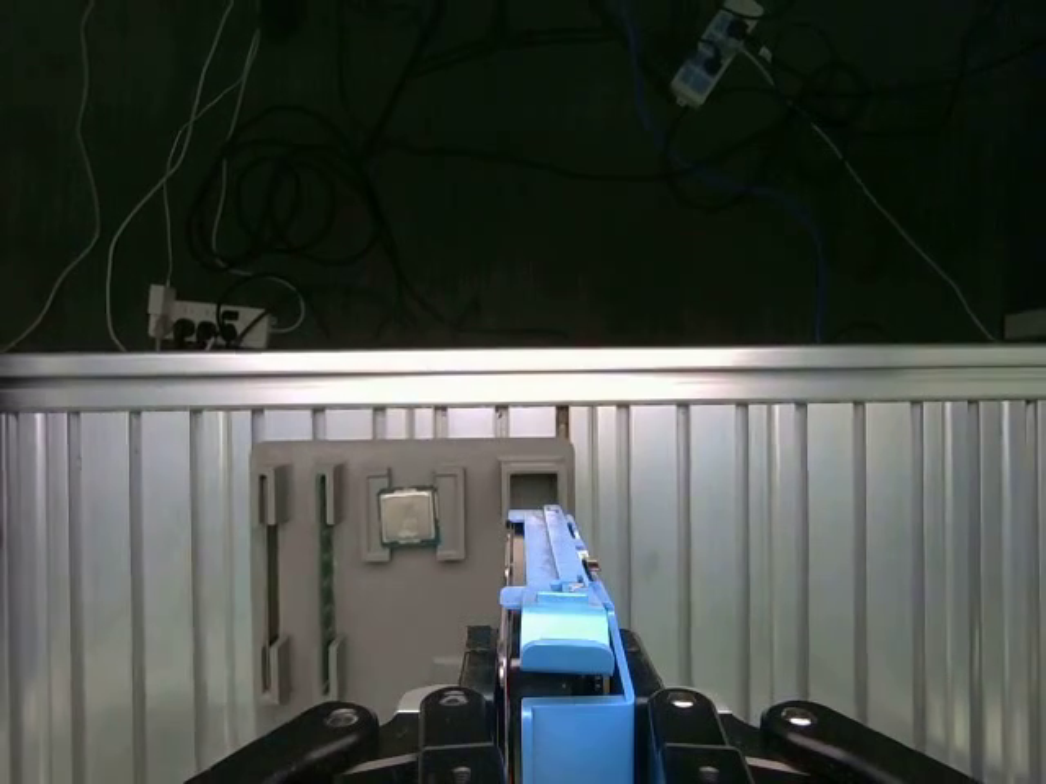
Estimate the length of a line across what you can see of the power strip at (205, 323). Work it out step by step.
Real size ~ 22.1 cm
Edge pixels: (148, 310), (267, 339)
Size in pixels = sqrt((267 - 148)**2 + (339 - 310)**2) = 122 px
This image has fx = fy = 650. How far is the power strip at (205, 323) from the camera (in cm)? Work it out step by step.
Distance = focal length * real size / size in pixels = 650 * 22.1 / 122 = 117.7 cm
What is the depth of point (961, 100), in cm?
126.4
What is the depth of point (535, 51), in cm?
123.8
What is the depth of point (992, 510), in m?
0.431
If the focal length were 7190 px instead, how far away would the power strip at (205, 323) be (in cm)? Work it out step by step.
Distance = focal length * real size / size in pixels = 7190 * 22.1 / 122 = 1302.5 cm
